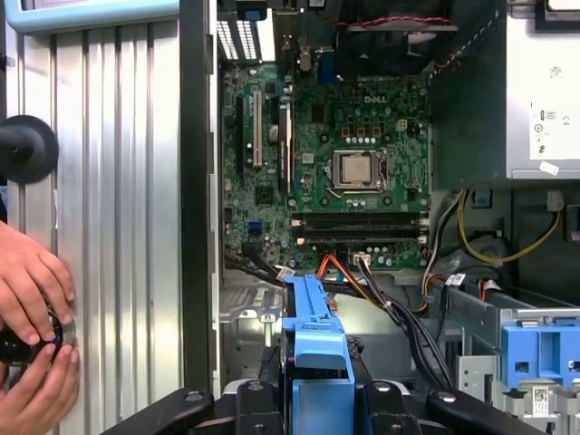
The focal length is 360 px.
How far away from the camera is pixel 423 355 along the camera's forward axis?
1.088 ft

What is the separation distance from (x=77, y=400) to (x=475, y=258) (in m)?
0.51

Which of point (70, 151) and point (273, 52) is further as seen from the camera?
point (70, 151)

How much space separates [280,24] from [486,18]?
179 mm

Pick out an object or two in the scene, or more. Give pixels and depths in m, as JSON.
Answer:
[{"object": "black knob", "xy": [25, 149], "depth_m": 0.417}]

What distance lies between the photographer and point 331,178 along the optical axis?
1.383 feet

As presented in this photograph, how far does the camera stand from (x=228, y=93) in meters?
0.42

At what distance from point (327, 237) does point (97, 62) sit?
354mm

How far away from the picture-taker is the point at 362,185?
41.9 centimetres

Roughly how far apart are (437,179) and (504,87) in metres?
0.15

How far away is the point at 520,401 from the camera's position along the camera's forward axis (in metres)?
0.28

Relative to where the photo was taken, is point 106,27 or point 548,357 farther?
point 106,27

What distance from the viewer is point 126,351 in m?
0.45

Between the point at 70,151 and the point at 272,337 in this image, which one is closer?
the point at 272,337

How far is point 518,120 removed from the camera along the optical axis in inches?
11.24

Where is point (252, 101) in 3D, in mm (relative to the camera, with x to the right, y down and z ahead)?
(-44, -142, 421)

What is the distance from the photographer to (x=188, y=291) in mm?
269

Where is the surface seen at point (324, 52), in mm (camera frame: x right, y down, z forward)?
(38, -185, 389)
